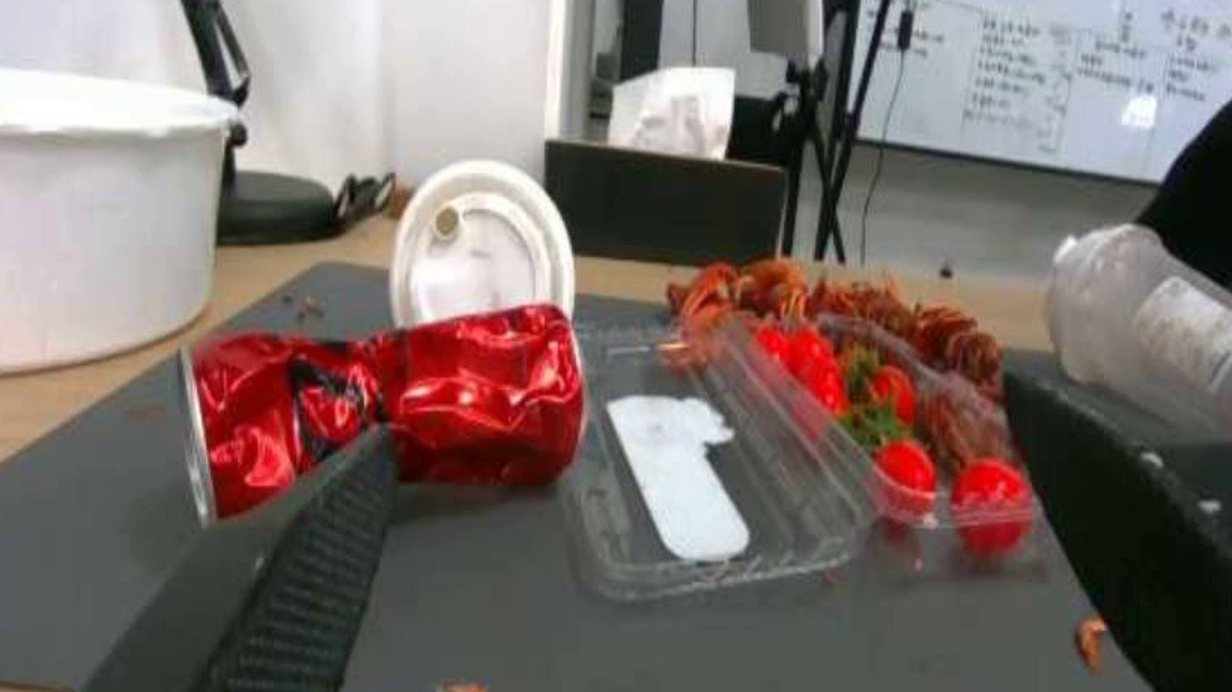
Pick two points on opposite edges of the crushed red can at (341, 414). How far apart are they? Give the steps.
Real span ≈ 12.7 cm
Edge pixels: (188, 432), (581, 386)
Span in pixels = √((581 − 188)² + (432 − 386)²) = 396 px
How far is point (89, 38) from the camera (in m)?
0.72
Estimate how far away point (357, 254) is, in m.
0.58
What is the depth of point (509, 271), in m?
0.34
